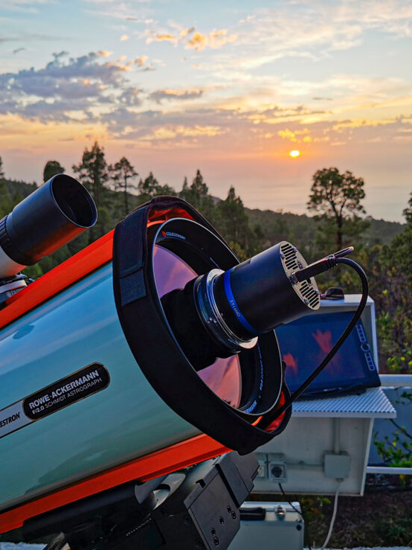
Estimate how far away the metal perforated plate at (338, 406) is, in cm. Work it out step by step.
Edge pixels: (293, 405), (393, 405)
Actual span ≈ 33.8 cm
Span in the image = 393 − 293 = 100 px
Focal length ≈ 580 px
Depth = focal length × actual span ÷ span in the image = 580 × 33.8 ÷ 100 = 196.0 cm
